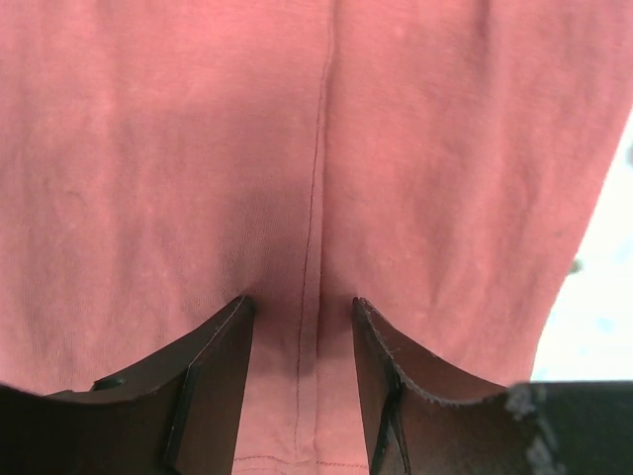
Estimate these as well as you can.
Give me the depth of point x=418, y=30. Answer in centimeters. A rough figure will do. approximately 12 centimeters
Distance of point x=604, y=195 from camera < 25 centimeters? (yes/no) yes
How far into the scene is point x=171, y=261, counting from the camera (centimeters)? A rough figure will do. approximately 14 centimeters
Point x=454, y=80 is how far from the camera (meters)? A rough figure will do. approximately 0.13 meters
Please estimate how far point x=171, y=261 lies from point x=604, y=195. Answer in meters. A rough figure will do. approximately 0.17 meters
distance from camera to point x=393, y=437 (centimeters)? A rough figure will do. approximately 7 centimeters
